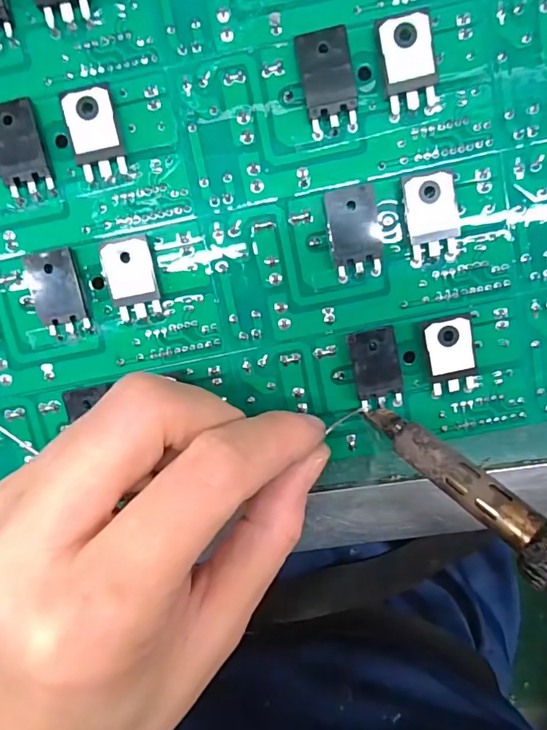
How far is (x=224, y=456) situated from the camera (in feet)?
0.34

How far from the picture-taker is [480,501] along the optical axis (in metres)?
0.13

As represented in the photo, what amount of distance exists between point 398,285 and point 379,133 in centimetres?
4.7

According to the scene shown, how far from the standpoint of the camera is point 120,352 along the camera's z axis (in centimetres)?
15.8

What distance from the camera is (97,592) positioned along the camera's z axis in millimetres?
91

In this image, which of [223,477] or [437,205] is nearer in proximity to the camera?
[223,477]

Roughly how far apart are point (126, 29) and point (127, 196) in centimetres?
4.8

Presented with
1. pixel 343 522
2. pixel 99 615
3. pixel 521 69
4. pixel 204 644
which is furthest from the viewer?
pixel 343 522

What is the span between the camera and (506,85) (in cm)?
14.3

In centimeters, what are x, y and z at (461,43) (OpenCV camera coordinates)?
(5.6, -9.5, 14.2)

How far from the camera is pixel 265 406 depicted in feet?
0.53

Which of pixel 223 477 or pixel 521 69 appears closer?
pixel 223 477

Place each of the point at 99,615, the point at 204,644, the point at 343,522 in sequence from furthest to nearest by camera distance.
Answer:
1. the point at 343,522
2. the point at 204,644
3. the point at 99,615

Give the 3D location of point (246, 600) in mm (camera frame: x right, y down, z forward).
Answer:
(-7, 63, 129)

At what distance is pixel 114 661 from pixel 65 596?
1.7 centimetres

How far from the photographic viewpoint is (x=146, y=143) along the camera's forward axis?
0.483 ft

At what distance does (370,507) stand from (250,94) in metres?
0.15

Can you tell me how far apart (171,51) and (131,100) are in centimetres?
1.9

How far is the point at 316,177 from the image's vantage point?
0.15 metres

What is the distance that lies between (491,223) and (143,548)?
5.34 inches

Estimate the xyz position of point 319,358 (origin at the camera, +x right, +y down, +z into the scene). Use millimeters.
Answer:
(15, -2, 158)

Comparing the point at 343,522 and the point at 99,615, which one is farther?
the point at 343,522

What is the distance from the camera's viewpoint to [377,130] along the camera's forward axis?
146 millimetres
